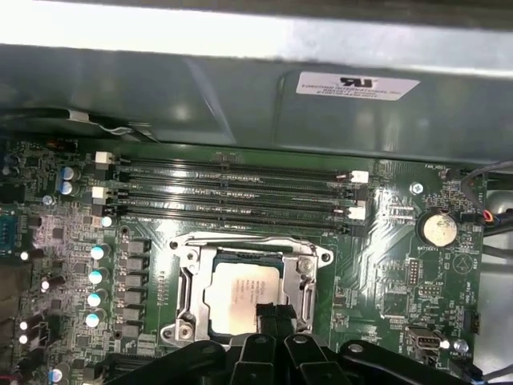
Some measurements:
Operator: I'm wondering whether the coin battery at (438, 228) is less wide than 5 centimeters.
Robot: Yes.
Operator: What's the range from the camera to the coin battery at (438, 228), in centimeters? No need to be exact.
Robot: 19 centimeters.
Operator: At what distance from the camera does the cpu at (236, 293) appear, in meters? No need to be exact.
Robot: 0.19 meters.
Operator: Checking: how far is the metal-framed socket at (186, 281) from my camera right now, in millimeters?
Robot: 194 millimeters.
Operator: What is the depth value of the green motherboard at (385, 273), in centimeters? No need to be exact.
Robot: 20 centimeters.
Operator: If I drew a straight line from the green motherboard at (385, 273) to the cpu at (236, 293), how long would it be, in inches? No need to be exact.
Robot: 4 inches.
